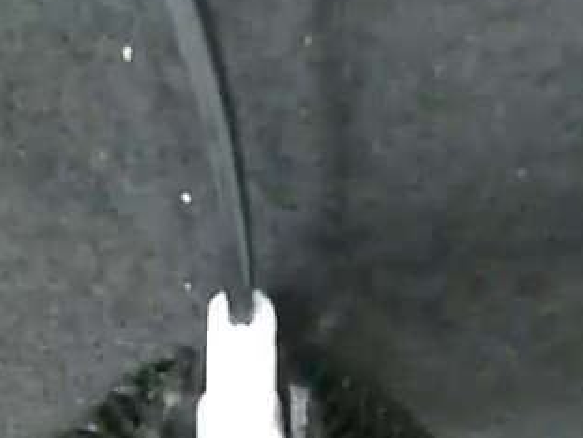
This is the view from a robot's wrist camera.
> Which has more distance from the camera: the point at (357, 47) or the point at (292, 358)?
the point at (292, 358)
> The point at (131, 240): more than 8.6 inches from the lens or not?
no
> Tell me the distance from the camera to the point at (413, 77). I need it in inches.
4.3 inches
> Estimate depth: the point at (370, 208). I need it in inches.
4.7 inches
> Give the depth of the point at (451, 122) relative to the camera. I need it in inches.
4.4 inches
